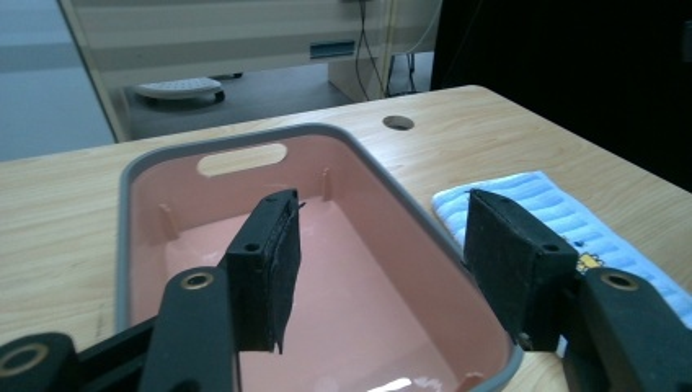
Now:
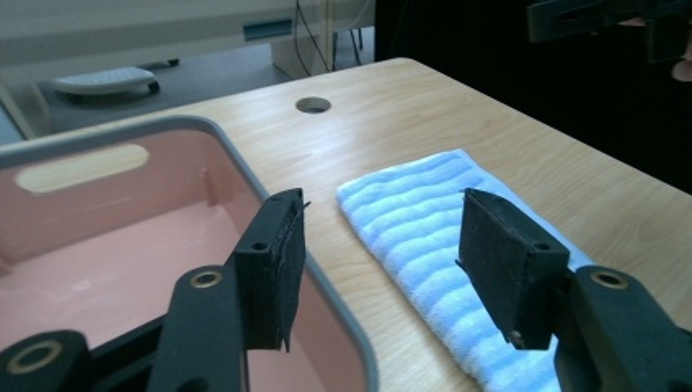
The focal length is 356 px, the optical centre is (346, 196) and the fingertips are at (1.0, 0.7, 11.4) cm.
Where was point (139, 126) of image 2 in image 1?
[287, 129]
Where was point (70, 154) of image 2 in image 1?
[234, 148]
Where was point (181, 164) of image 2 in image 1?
[309, 163]
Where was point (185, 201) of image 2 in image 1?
[305, 195]
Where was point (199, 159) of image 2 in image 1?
[325, 160]
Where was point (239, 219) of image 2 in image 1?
[352, 214]
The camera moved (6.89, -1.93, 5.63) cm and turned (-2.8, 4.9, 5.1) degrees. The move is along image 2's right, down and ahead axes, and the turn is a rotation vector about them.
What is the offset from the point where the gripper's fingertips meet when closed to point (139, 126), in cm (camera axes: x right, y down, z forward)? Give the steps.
Match in image 1: (287, 129)
Lens distortion: small
Without the rotation = (287, 129) rotated by (2.8, -4.9, -5.1) degrees = (248, 116)
Shift in x = 248 - 139 = 109 px
Pixels from centre = 248 - 346 = -98 px
Depth = (focal length × move right - pixels from centre × move ahead) / shift = (356 × 6.89 - (-98) × 5.63) / 109 = (2452.84 - (-551.74)) / 109 = 3004.58 / 109 = 27.6 cm
Right of the camera ≈ -16.3 cm
Down from the camera ≈ -5.4 cm
From the fingertips = (right, down, depth) - fingertips = (-16.3, -5.4, 27.6) - (1.0, 0.7, 11.4) = (-17.3, -6.1, 16.2) cm
Is that point where the fingertips would close? no
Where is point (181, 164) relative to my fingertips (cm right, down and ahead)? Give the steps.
Match in image 1: (309, 163)
Lens distortion: small
Without the rotation = (309, 163) rotated by (2.8, -4.9, -5.1) degrees = (274, 150)
Shift in x = 274 - 181 = 93 px
Pixels from centre = 274 - 346 = -72 px
Depth = (focal length × move right - pixels from centre × move ahead) / shift = (356 × 6.89 - (-72) × 5.63) / 93 = (2452.84 - (-405.36)) / 93 = 2858.2 / 93 = 30.7 cm
Right of the camera = (x - centre x) × depth / focal length = (181 - 346) × 30.7 / 356 = -14.2 cm
Down from the camera = (y - centre y) × depth / focal length = (164 - 196) × 30.7 / 356 = -2.8 cm
From the fingertips = (right, down, depth) - fingertips = (-14.2, -2.8, 30.7) - (1.0, 0.7, 11.4) = (-15.2, -3.5, 19.3) cm
Is that point where the fingertips would close? no
